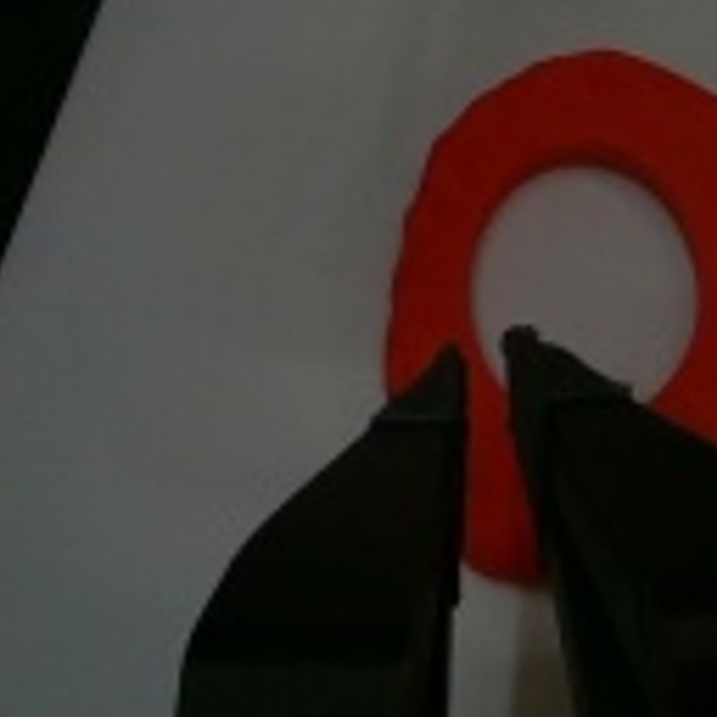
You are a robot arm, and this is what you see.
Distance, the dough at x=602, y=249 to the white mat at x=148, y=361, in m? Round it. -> 0.12 m
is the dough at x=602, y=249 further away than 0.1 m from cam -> yes
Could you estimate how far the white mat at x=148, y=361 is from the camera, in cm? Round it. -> 23 cm
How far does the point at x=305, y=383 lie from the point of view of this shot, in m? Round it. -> 0.22 m
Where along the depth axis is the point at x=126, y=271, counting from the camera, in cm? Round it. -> 24 cm
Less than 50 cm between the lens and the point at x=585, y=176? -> yes
